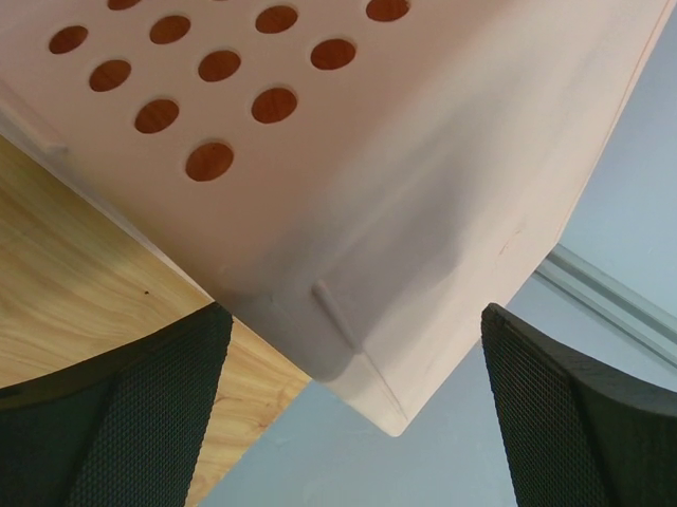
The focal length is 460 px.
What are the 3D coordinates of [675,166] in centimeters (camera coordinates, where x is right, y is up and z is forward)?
(19.9, 5.1, 25.2)

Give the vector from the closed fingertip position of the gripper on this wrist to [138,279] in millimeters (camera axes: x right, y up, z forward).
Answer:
(-78, 9, 21)

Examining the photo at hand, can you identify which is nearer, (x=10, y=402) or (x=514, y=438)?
(x=10, y=402)

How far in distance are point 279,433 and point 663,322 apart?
1.141 feet

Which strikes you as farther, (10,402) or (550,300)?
(550,300)

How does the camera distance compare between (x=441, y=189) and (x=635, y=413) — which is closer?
(x=635, y=413)

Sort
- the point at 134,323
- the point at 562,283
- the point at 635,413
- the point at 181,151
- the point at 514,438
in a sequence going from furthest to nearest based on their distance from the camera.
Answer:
the point at 562,283
the point at 134,323
the point at 514,438
the point at 181,151
the point at 635,413

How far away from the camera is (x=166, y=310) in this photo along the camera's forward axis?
19.2 centimetres

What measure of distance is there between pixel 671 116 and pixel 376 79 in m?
0.234

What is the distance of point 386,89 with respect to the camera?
78 millimetres

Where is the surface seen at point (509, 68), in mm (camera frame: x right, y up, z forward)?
(36, 39, 91)

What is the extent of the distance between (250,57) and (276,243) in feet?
0.122

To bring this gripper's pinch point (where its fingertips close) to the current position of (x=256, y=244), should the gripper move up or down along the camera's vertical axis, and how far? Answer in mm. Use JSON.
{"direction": "up", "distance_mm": 20}

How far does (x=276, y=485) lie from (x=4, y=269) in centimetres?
33.6

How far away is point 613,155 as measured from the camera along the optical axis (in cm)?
28.1

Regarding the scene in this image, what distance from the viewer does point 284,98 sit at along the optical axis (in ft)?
0.268

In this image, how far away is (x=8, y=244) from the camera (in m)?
0.129

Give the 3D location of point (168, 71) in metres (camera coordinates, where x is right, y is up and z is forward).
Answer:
(-0.031, 0.034, 0.086)

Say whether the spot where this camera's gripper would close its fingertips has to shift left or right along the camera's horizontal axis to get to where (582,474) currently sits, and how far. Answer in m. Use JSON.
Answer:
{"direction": "right", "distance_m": 0.036}

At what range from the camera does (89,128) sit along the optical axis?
0.084 metres

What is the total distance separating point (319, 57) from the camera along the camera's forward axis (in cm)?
8.4

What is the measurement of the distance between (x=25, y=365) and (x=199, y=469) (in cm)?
18.8

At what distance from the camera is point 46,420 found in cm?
6.9

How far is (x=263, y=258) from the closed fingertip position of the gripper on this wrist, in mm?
81

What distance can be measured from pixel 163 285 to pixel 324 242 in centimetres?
12.4

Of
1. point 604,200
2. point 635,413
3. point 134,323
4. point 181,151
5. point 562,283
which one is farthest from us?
point 562,283

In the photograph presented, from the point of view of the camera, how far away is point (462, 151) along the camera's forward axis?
0.096 metres
